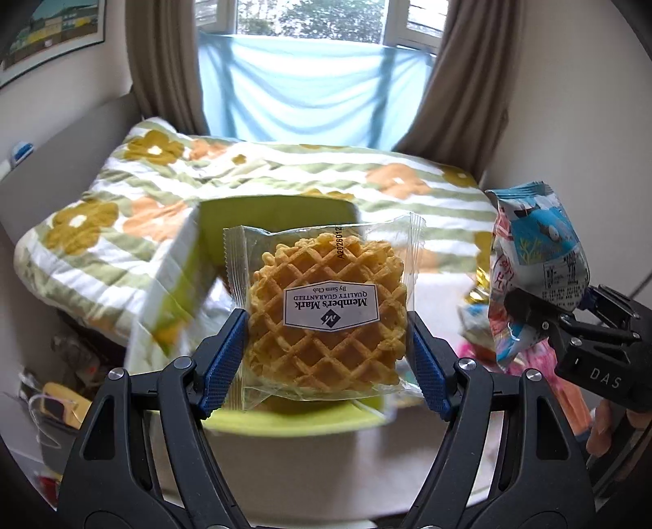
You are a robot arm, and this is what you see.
<question>How far away does the spot at pixel (465, 172) sit from the point where this was shot?</question>
<answer>119.3 centimetres</answer>
<question>For this photo, is the spot at pixel (406, 75) or the spot at pixel (261, 272) closer to the camera?</question>
<answer>The spot at pixel (261, 272)</answer>
<question>Which one is more in the foreground, the spot at pixel (240, 318) or the spot at pixel (463, 107)?</question>
<answer>The spot at pixel (240, 318)</answer>
<question>How much distance separates the camera from the spot at pixel (496, 114)?</question>
<answer>99.6 centimetres</answer>
<question>Now find how far the spot at pixel (342, 179) is from the spot at pixel (406, 75).</question>
<answer>83.3 centimetres</answer>
